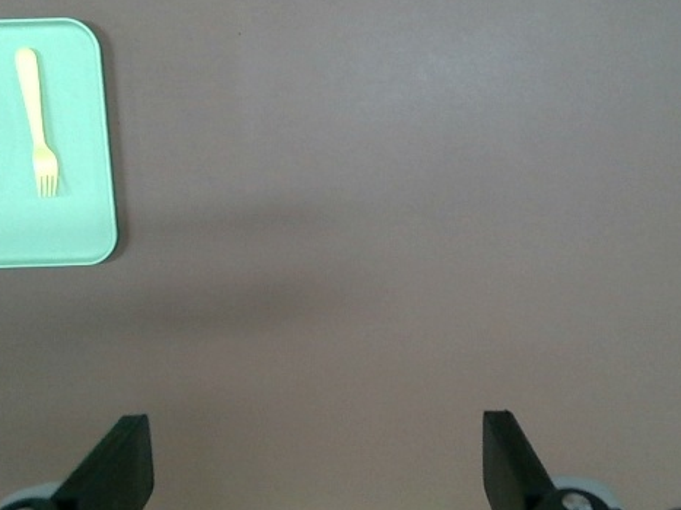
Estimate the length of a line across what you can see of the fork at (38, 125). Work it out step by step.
Actual size ≈ 15.7 cm
Opposite edges: (25, 49), (50, 195)
Size in the image = √((50 - 25)² + (195 - 49)²) = 148 px
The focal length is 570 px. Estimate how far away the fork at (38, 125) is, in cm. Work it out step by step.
Depth = focal length · actual size / size in the image = 570 · 15.7 / 148 = 60.5 cm
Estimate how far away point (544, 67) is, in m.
0.61
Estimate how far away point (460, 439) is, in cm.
67.6
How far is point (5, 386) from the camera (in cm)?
65.5
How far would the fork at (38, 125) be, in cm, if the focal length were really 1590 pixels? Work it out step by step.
Depth = focal length · actual size / size in the image = 1590 · 15.7 / 148 = 168.7 cm
